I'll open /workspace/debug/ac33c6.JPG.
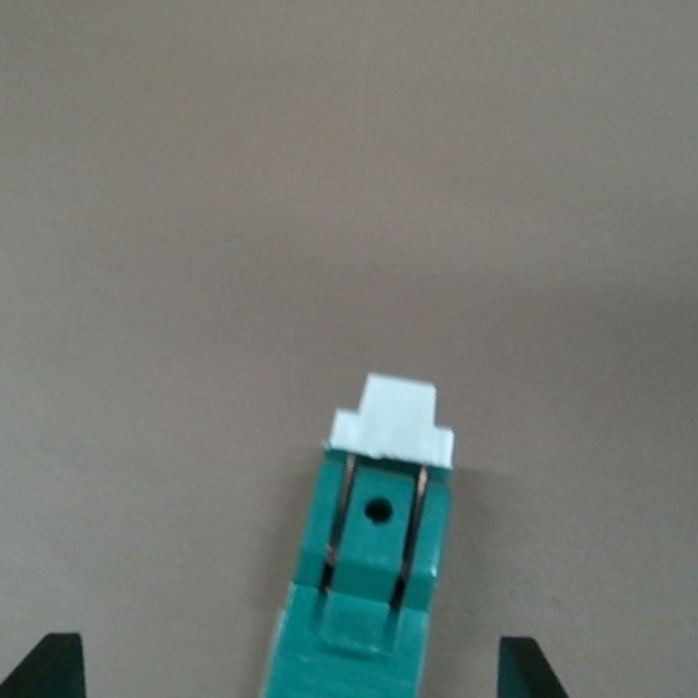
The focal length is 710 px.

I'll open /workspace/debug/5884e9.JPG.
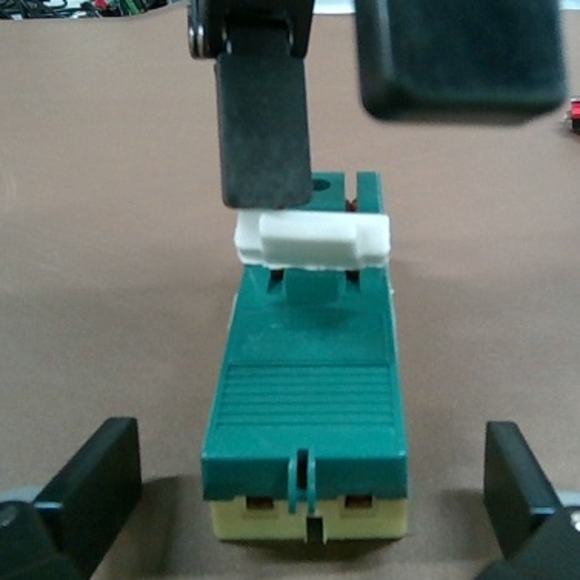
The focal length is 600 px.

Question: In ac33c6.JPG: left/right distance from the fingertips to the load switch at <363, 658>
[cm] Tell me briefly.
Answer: 1.8 cm to the right or so.

